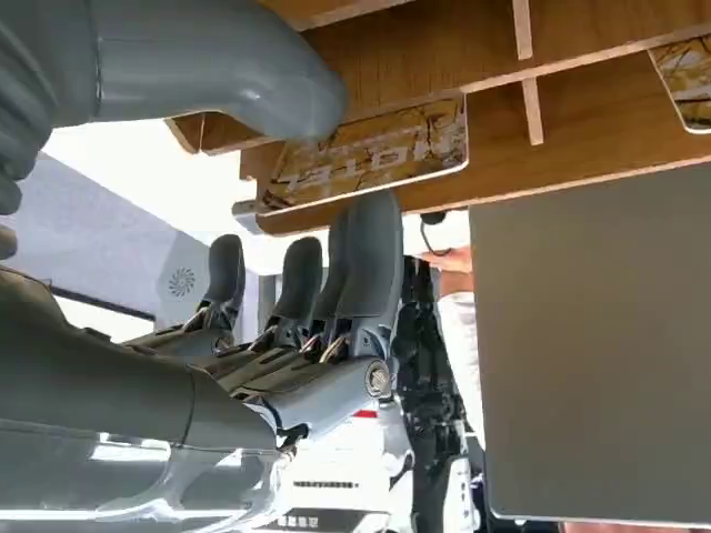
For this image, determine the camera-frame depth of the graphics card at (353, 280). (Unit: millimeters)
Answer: No graphics card visible.
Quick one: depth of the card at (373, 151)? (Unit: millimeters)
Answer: Around 123 millimetres.
